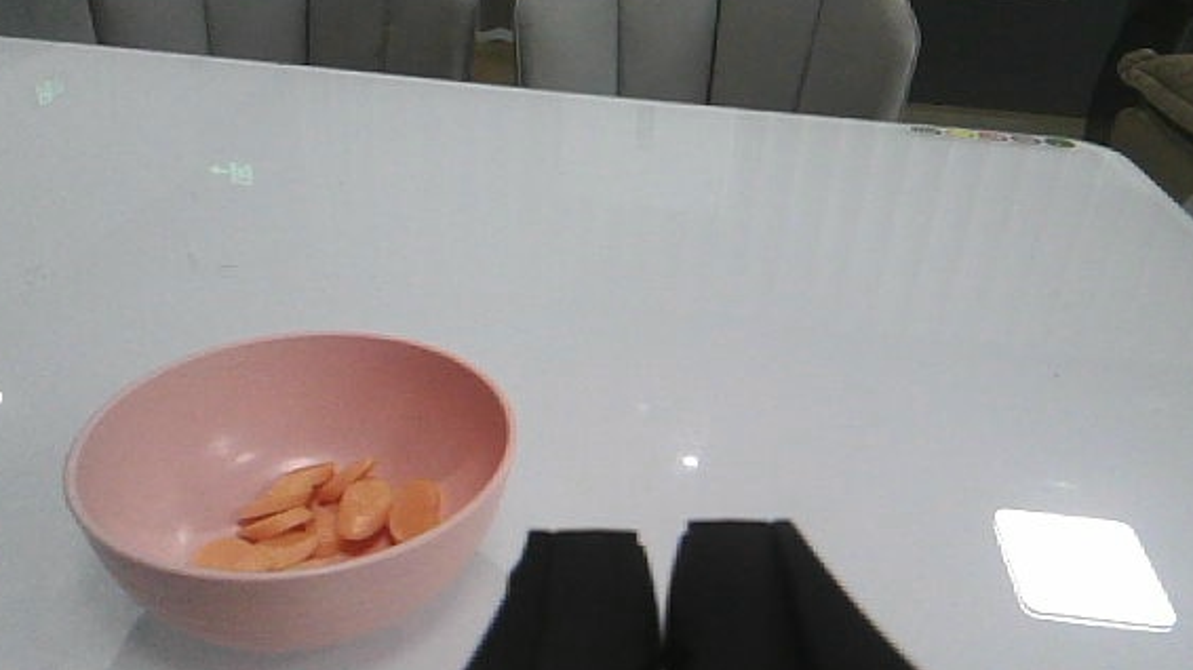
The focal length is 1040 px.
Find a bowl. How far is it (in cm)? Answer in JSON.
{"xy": [205, 432], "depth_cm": 37.3}
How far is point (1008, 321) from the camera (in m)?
0.585
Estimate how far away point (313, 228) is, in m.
0.615
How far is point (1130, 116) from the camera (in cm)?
160.7
